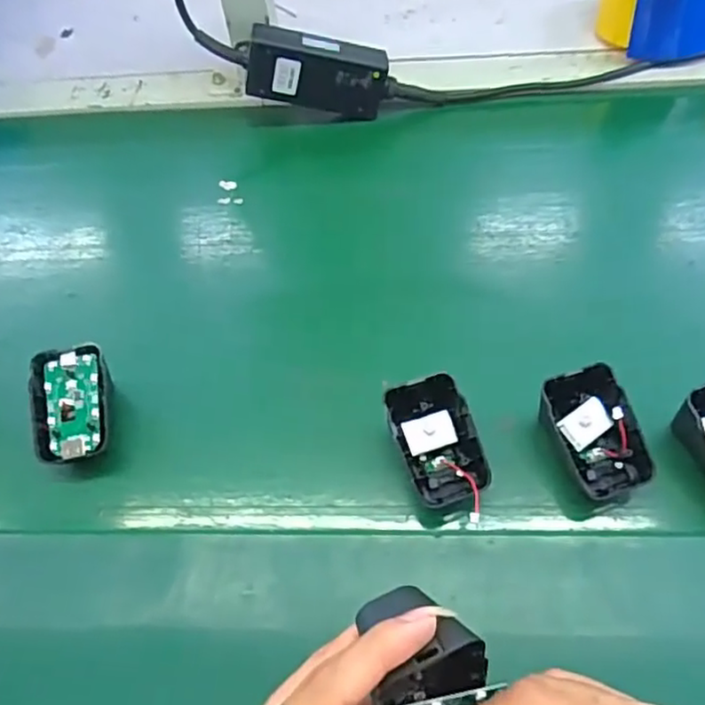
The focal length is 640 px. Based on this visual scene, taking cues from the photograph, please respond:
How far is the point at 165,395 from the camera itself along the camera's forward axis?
498 millimetres

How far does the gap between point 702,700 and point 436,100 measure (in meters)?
0.47

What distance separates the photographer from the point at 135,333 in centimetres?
49.4

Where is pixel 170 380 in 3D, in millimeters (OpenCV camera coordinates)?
(-144, 22, 504)

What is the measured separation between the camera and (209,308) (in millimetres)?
537

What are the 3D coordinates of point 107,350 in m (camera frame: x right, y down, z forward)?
(-0.181, -0.002, 0.474)

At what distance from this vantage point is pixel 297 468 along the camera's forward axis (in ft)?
1.78

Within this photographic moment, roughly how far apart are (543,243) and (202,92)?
35.5 cm

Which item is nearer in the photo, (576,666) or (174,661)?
(576,666)

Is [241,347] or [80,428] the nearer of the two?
[80,428]

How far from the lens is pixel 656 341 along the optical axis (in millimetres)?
494

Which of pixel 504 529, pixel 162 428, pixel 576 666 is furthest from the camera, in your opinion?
pixel 162 428

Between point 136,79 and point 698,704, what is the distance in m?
0.66

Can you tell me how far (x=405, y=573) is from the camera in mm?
332

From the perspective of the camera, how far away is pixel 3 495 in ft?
1.30

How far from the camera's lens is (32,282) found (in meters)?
0.48

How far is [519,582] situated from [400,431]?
0.324ft

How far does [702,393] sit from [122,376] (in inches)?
15.14

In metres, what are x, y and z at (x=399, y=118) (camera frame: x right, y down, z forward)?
(0.041, -0.208, 0.569)

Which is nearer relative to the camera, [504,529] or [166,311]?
[504,529]

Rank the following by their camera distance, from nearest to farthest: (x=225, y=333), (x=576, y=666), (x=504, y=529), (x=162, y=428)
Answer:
(x=576, y=666) → (x=504, y=529) → (x=162, y=428) → (x=225, y=333)

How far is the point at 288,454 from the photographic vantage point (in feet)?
1.79

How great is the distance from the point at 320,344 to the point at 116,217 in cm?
20.2
